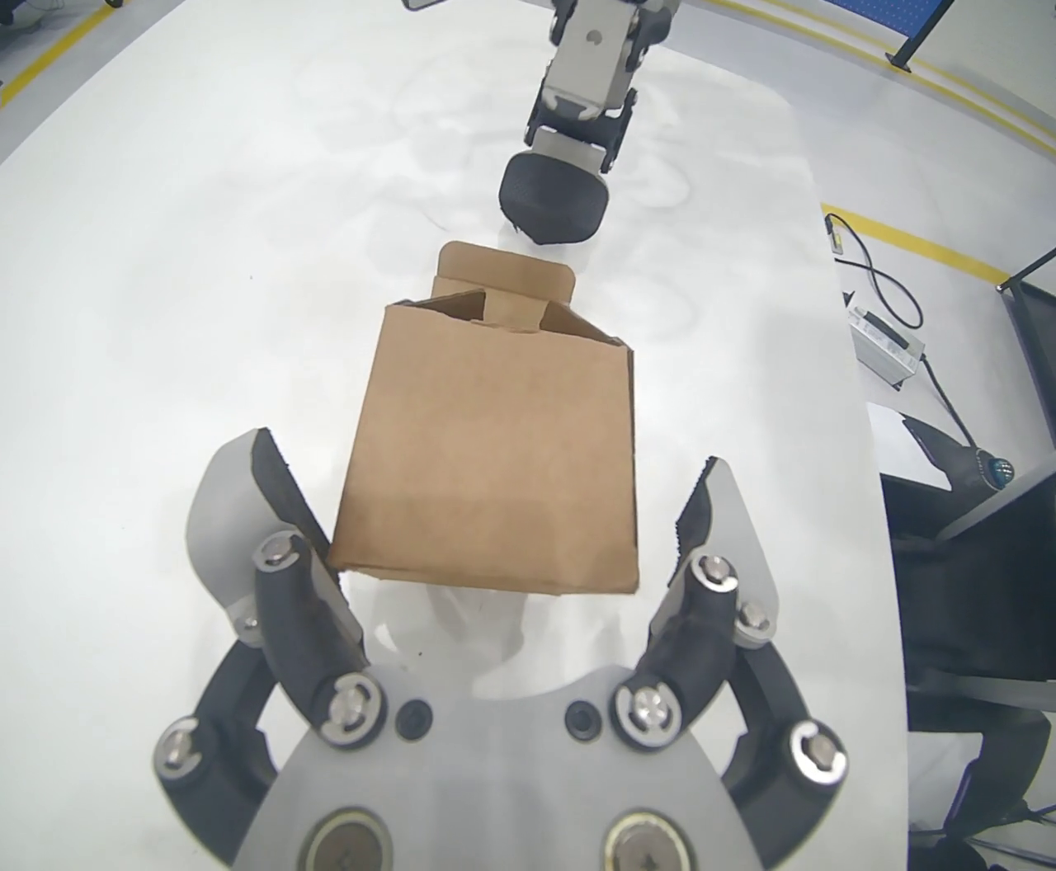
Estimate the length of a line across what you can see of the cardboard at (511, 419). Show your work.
True size: about 7.9 cm
Edge pixels: (363, 404), (633, 432)
Size in pixels = sqrt((633 - 363)^2 + (432 - 404)^2) = 271 px
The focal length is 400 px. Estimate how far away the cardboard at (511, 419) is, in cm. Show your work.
Depth = focal length * true size / size in pixels = 400 * 7.9 / 271 = 11.7 cm
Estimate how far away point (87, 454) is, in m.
0.167
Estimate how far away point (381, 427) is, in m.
0.109
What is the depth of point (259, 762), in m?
0.068
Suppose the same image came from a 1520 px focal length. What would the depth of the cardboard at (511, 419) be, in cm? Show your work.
Depth = focal length * true size / size in pixels = 1520 * 7.9 / 271 = 44.3 cm
